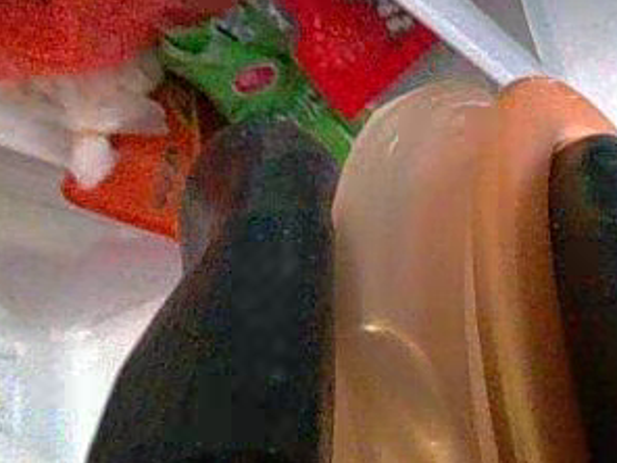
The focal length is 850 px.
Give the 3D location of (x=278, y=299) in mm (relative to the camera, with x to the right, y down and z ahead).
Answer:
(-2, 5, 68)

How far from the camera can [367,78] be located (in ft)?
1.502

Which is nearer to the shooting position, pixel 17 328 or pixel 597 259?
pixel 597 259

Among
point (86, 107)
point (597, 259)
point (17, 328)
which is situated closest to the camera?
point (597, 259)

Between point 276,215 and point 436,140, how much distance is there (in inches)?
0.91

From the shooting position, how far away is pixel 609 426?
2.42 inches

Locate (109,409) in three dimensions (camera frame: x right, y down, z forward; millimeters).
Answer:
(-15, 13, 66)

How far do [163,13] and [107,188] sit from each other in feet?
0.344

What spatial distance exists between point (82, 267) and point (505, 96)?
0.574 m

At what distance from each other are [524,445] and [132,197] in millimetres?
416

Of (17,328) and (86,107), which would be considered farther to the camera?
(17,328)

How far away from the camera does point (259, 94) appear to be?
1.504 ft

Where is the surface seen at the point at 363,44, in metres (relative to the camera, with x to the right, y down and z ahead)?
(0.030, -0.102, 0.450)

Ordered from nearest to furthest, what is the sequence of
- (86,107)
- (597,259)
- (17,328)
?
(597,259) → (86,107) → (17,328)

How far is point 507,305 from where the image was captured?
71 mm

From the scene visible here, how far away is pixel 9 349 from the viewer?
2.155 feet

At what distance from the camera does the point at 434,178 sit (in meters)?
0.086

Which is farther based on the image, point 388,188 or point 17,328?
point 17,328

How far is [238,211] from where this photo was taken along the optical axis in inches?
3.15

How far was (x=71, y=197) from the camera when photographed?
0.471 m

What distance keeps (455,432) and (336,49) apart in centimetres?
39.5

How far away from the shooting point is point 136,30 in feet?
1.316
